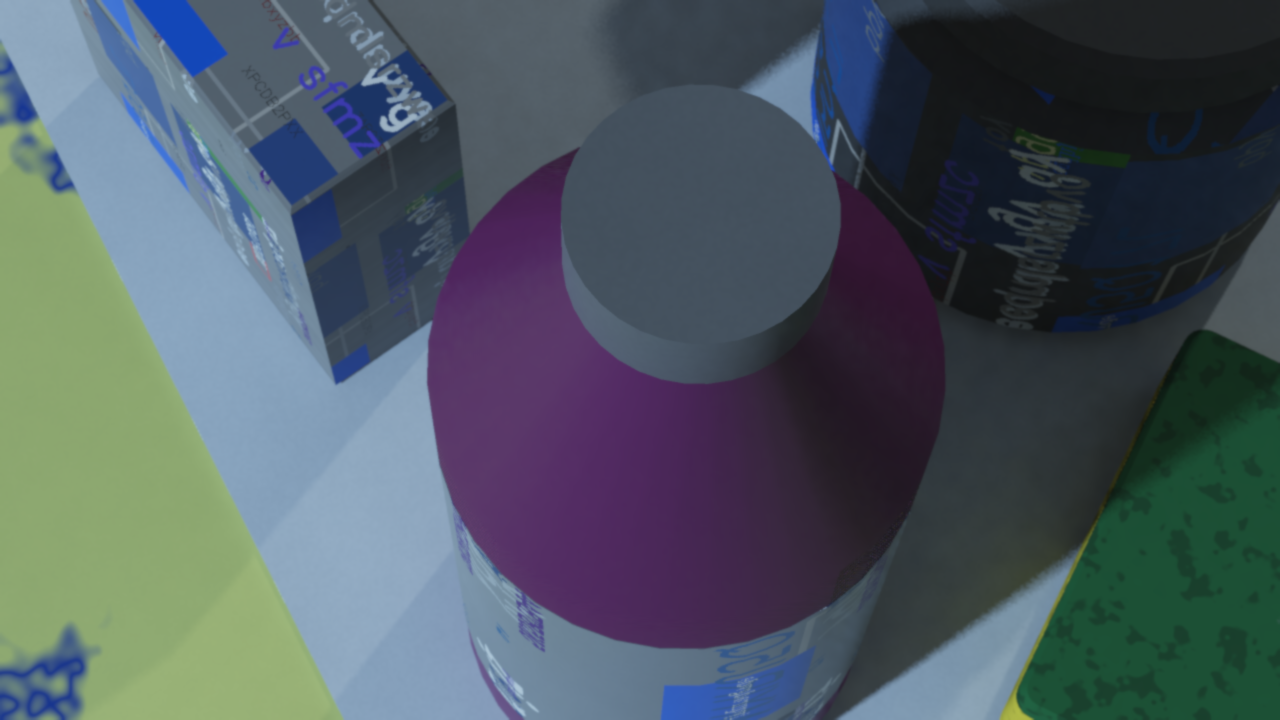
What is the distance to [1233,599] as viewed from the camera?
43.3 cm

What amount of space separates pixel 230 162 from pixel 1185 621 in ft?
0.521

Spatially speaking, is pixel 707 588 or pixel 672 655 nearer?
pixel 707 588

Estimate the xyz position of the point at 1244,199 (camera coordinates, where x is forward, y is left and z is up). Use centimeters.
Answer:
(43.0, -9.1, 2.4)

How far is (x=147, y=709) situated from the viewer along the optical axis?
45.2 cm

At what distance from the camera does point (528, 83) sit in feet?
1.602

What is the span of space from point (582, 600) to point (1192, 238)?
138 millimetres

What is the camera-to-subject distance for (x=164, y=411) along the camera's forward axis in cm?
46.9

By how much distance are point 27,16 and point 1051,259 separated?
0.182 meters

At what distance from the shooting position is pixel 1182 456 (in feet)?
1.446

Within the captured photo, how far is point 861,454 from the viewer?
1.103 ft

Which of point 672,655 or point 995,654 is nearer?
point 672,655

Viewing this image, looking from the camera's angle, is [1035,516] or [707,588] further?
[1035,516]

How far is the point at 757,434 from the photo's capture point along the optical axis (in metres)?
0.324

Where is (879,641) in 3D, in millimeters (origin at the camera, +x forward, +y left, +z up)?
(457, -38, -45)

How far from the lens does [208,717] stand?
1.483 feet

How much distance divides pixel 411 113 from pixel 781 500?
101 mm
